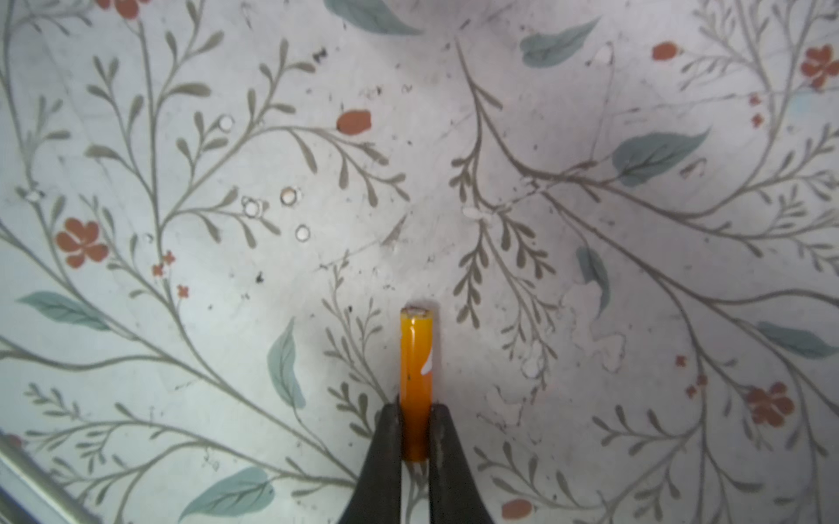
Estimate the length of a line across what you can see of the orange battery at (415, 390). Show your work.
Physical span: about 4.7 cm
Edge pixels: (415, 463), (416, 307)
Span in the image = sqrt((416 - 415)^2 + (463 - 307)^2) = 156 px
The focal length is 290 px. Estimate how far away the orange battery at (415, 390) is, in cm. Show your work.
Depth = focal length * physical span / span in the image = 290 * 4.7 / 156 = 8.7 cm
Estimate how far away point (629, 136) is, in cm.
9.4
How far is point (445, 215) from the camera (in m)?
0.095
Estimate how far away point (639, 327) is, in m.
0.097
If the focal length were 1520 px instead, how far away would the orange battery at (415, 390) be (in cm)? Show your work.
Depth = focal length * physical span / span in the image = 1520 * 4.7 / 156 = 45.8 cm
